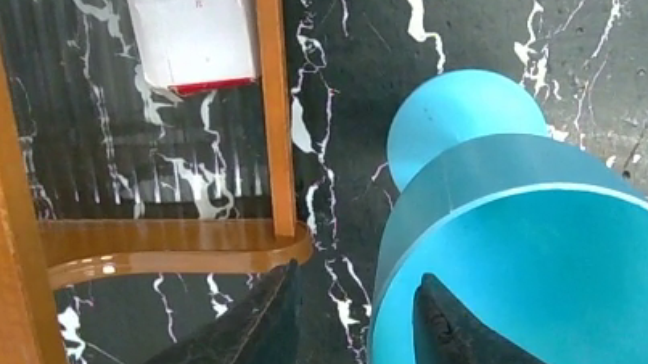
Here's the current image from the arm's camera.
Question: So if I just push forward from here, do I pass within 0.04 meters of the teal plastic goblet at [542, 282]? Answer yes or no.
Answer: no

Question: how far ahead of the gripper tips is the teal plastic goblet at [542, 282] along its axis
Answer: 0.037 meters

